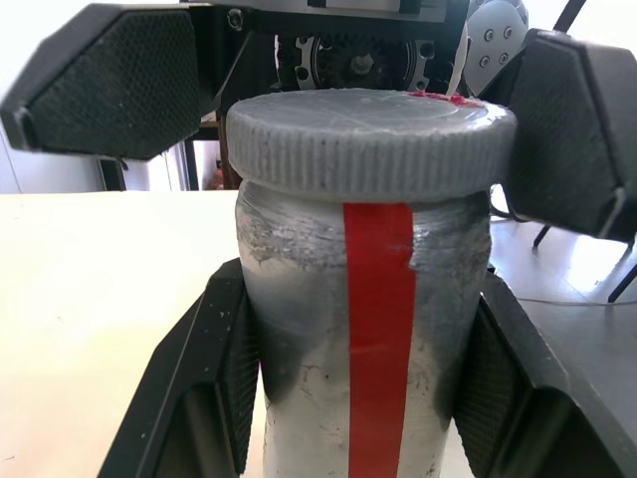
Input: Figure out whether pixel <501, 312> or pixel <196, 107> is nearer the camera.
Output: Pixel <501, 312>, it seems.
Input: please estimate depth for pixel <304, 413>
Round it.
Output: 3 inches from the camera.
Input: Depth to the jar seen at <328, 398>, please. Round it.
Output: That's 3 inches.
Input: What distance separates pixel <430, 376> from the camera? Round it.
Output: Close to 3 inches.
Input: Work out how far pixel <481, 289> is from the camera's viewpoint. Round it.
Output: Its depth is about 3 inches.
Input: Is pixel <467, 202> more than 4 inches from where the picture was taken?
Output: no
Input: What's the range from the camera to pixel <328, 397>? Round it.
Output: It's about 3 inches away.
